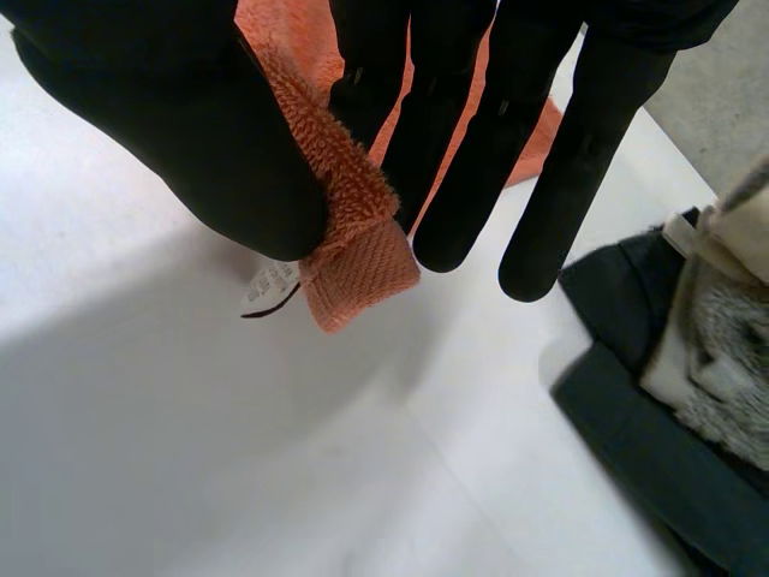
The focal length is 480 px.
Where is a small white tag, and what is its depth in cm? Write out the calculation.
Position in the image: (273, 285)
Edges: (254, 275), (282, 303)
Size in the image = sqrt((282 - 254)^2 + (303 - 275)^2) = 40 px
Physical size: about 1.5 cm
Depth = focal length * physical size / size in the image = 480 * 1.5 / 40 = 18.0 cm
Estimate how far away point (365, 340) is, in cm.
18.7
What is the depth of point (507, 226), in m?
0.273
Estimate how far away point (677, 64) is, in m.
0.520
